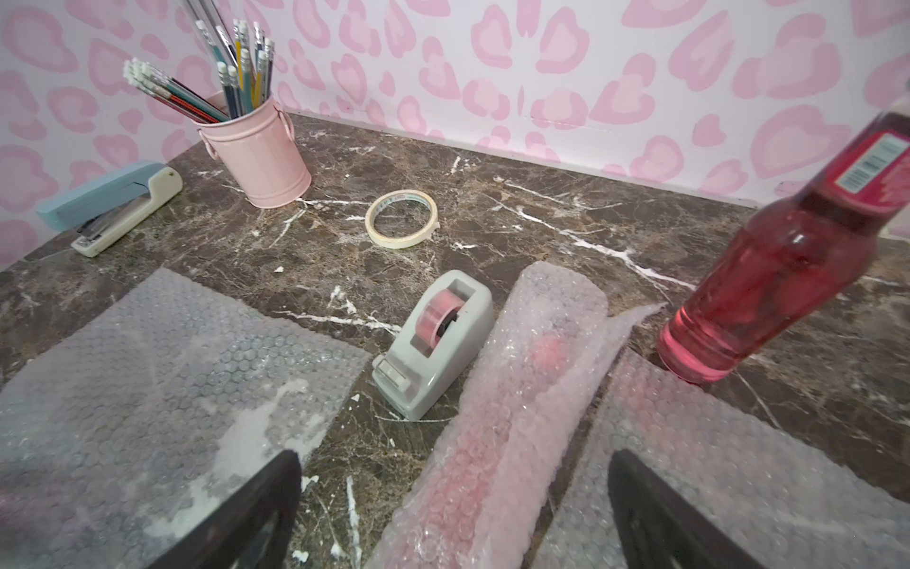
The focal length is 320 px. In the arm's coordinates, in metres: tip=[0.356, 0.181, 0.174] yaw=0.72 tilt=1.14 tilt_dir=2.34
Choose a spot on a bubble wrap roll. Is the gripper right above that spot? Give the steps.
Bubble wrap roll: at (466, 516)
Spot straight below the gripper: (473, 508)
Error right in the image ≈ -0.004 m
Error up in the image ≈ -0.003 m
Image right, in the arm's axes = (cos(yaw), sin(yaw)) = (cos(0.72), sin(0.72)) = (0.752, 0.659)
Image up, in the arm's axes = (-sin(yaw), cos(yaw)) = (-0.659, 0.752)
Move = error right · image right + error up · image up = -0.004 · (0.752, 0.659) + (-0.003) · (-0.659, 0.752) = (-0.001, -0.005) m
Goal = tip + move = (0.356, 0.181) + (-0.001, -0.005) = (0.355, 0.176) m
Distance to move = √((-0.001)² + (-0.005)²) = 0.005 m
Lined up (within 0.02 m)? 0.005 < 0.02, so yes
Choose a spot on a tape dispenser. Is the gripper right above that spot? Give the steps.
Tape dispenser: at (447, 328)
Spot straight below the gripper: (473, 508)
Error right in the image ≈ -0.018 m
Error up in the image ≈ 0.118 m
Image right, in the arm's axes = (cos(yaw), sin(yaw)) = (cos(0.72), sin(0.72)) = (0.752, 0.659)
Image up, in the arm's axes = (-sin(yaw), cos(yaw)) = (-0.659, 0.752)
Move = error right · image right + error up · image up = -0.018 · (0.752, 0.659) + 0.118 · (-0.659, 0.752) = (-0.091, 0.077) m
Goal = tip + move = (0.356, 0.181) + (-0.091, 0.077) = (0.265, 0.258) m
Distance to move = √((-0.091)² + 0.077²) = 0.119 m
Lined up (within 0.02 m)? 0.119 ≥ 0.02, so no
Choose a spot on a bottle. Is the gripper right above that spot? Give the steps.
Bottle: at (804, 247)
Spot straight below the gripper: (473, 508)
Error right in the image ≈ 0.175 m
Error up in the image ≈ 0.094 m
Image right, in the arm's axes = (cos(yaw), sin(yaw)) = (cos(0.72), sin(0.72)) = (0.752, 0.659)
Image up, in the arm's axes = (-sin(yaw), cos(yaw)) = (-0.659, 0.752)
Move = error right · image right + error up · image up = 0.175 · (0.752, 0.659) + 0.094 · (-0.659, 0.752) = (0.070, 0.186) m
Goal = tip + move = (0.356, 0.181) + (0.070, 0.186) = (0.426, 0.367) m
Distance to move = √(0.070² + 0.186²) = 0.199 m
Lined up (within 0.02 m)? 0.199 ≥ 0.02, so no
